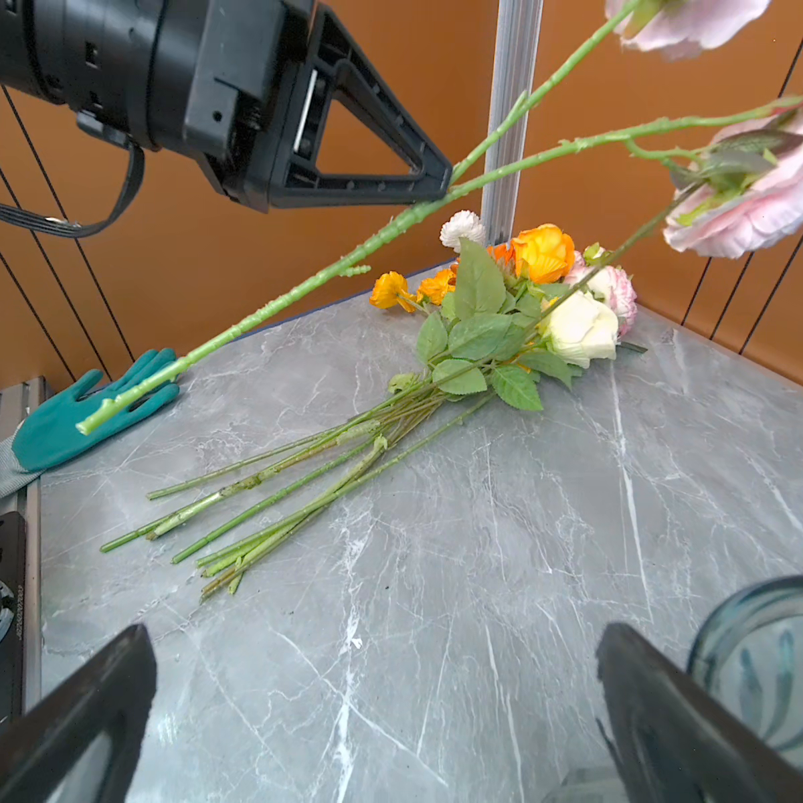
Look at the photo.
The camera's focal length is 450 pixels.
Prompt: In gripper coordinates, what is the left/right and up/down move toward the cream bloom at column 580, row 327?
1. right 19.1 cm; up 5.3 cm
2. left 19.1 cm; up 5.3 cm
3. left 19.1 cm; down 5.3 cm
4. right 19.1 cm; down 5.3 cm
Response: 4.

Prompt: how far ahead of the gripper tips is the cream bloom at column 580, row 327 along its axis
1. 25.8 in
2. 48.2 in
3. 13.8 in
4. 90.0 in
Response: 3.

